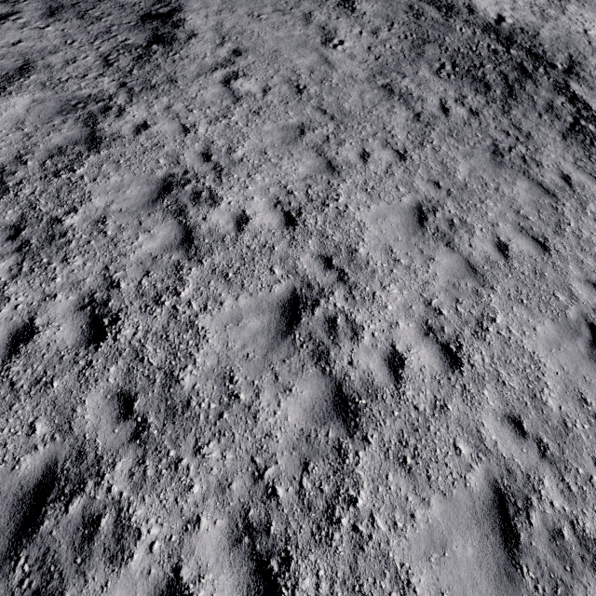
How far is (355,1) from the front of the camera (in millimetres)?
13445

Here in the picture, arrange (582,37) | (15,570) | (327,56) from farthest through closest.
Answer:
(582,37)
(327,56)
(15,570)

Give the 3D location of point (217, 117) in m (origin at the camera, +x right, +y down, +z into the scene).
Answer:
(-2.22, -4.97, 8.23)

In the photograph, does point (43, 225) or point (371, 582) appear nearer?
point (371, 582)

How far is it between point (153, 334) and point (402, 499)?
431cm

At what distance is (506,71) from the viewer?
11.5 metres

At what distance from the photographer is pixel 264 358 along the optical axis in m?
4.73

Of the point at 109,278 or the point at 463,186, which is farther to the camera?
the point at 463,186

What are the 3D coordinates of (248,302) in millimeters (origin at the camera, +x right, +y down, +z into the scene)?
(-878, 74, 5254)

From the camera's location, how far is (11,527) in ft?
11.0

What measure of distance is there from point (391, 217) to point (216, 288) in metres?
4.26

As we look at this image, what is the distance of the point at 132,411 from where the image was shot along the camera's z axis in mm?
4133

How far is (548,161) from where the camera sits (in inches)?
346

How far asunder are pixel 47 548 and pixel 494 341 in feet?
22.9

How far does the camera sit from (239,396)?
439cm

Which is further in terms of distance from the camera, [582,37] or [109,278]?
[582,37]

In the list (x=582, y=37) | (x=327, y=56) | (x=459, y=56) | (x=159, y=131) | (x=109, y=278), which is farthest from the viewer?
(x=582, y=37)

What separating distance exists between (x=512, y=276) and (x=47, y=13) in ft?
55.0

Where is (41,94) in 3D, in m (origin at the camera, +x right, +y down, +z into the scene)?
(-6.77, -5.37, 7.86)

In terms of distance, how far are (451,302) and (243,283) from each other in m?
3.98

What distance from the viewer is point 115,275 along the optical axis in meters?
5.25

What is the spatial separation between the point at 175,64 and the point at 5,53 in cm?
478

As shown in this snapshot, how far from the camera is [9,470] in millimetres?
3635
